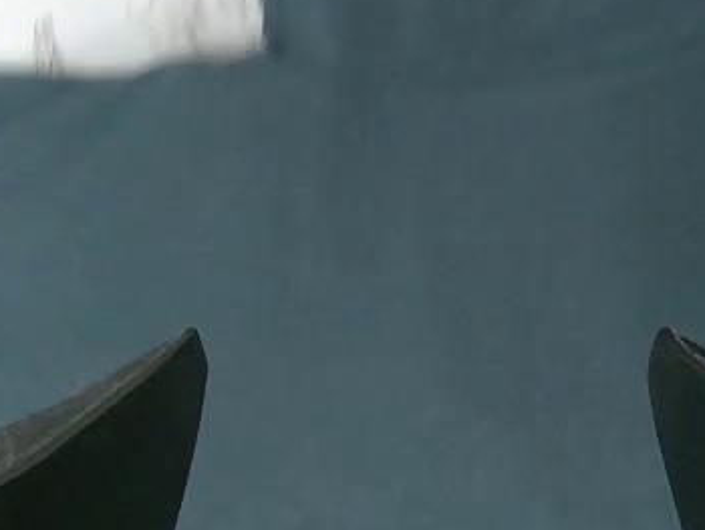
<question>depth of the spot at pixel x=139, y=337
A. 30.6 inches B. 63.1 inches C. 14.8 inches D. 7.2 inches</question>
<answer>C. 14.8 inches</answer>
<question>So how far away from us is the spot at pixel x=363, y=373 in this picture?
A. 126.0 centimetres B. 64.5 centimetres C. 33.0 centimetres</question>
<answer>C. 33.0 centimetres</answer>
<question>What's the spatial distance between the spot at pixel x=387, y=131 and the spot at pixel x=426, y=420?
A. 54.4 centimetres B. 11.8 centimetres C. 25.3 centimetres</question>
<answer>B. 11.8 centimetres</answer>
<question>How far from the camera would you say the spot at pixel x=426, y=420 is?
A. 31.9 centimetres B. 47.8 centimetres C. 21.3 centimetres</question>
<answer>A. 31.9 centimetres</answer>
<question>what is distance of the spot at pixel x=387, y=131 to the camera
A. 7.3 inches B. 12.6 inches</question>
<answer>B. 12.6 inches</answer>
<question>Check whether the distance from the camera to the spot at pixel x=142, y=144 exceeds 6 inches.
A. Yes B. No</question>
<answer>A. Yes</answer>
